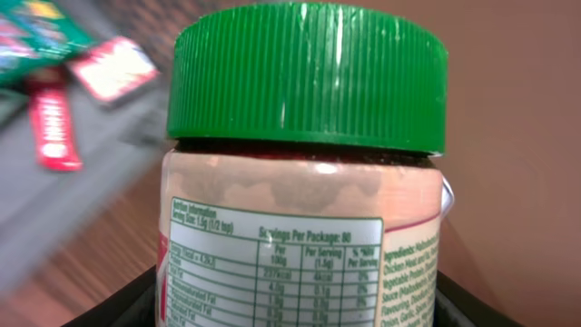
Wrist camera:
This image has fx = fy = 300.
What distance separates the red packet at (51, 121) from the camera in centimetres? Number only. 32.1
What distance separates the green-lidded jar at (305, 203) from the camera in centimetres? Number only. 5.1
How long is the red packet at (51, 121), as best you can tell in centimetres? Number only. 11.0
